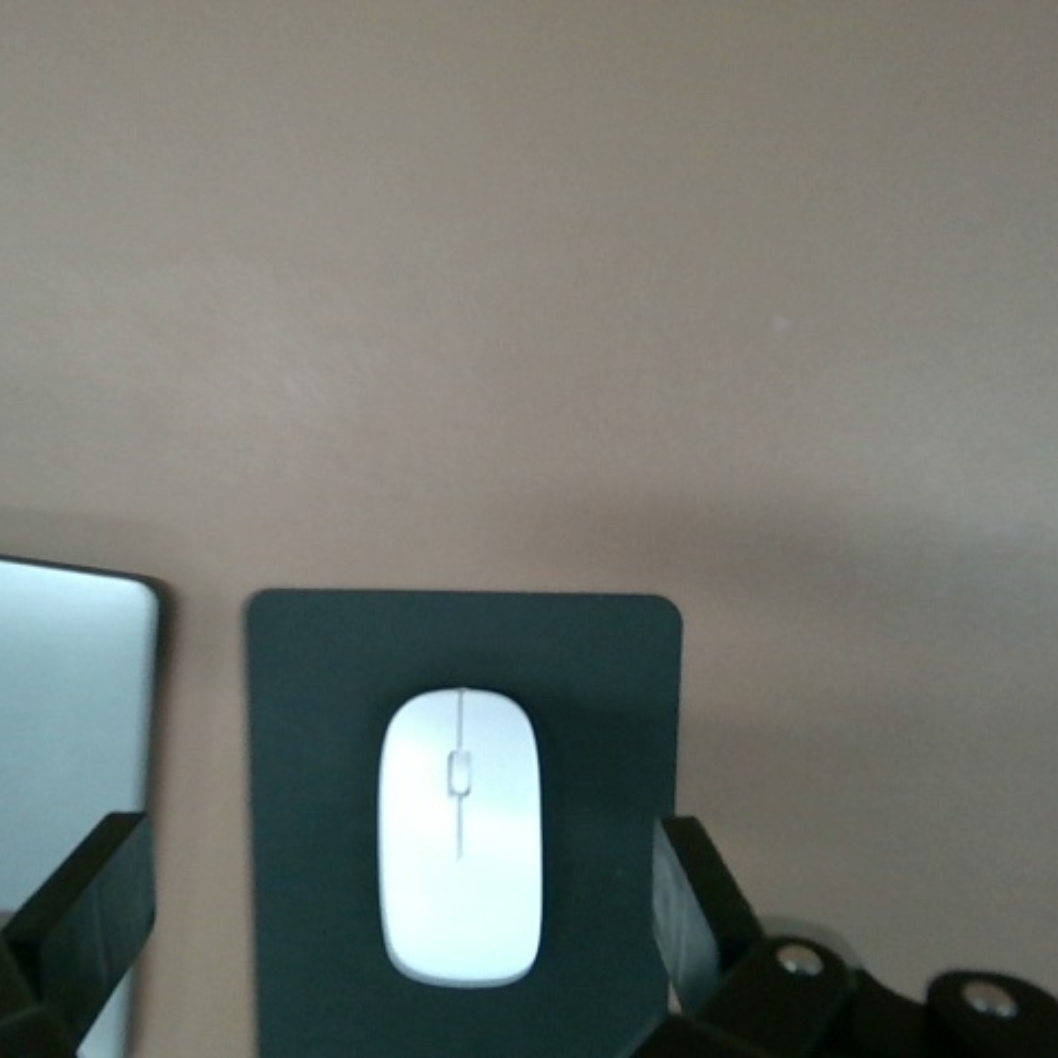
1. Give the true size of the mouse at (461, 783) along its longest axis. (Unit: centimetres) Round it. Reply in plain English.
It's about 11 centimetres long.
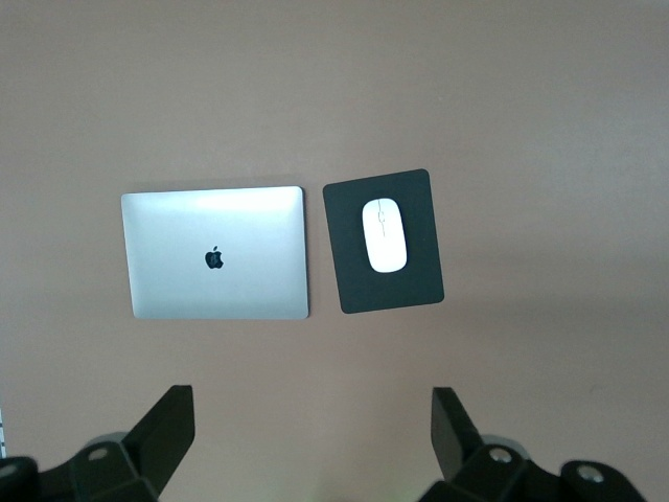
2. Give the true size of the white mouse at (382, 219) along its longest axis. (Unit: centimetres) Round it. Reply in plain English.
It's about 11 centimetres long.
